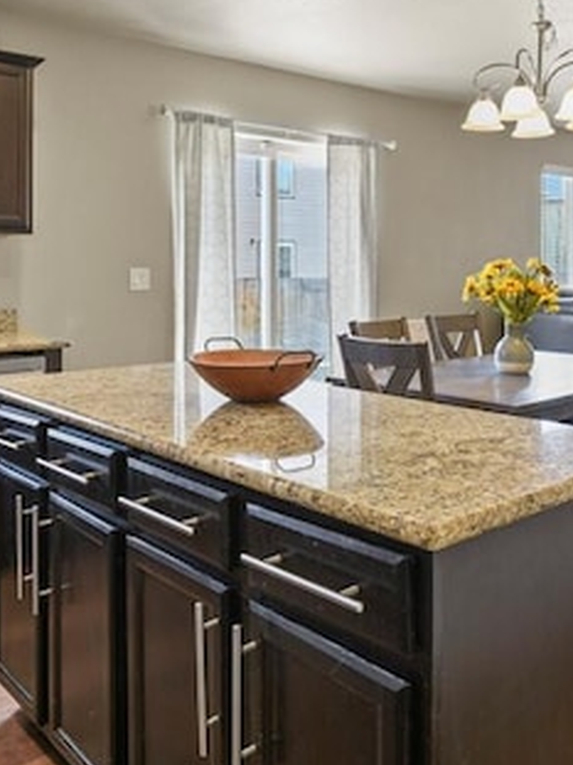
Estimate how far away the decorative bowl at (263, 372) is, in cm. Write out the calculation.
Opposite edges: (188, 359), (312, 374)
Physical size ≈ 29.8 cm
Size in the image = sqrt((312 - 188)^2 + (374 - 359)^2) = 125 px
Focal length ≈ 800 px
Depth = focal length * physical size / size in the image = 800 * 29.8 / 125 = 190.7 cm
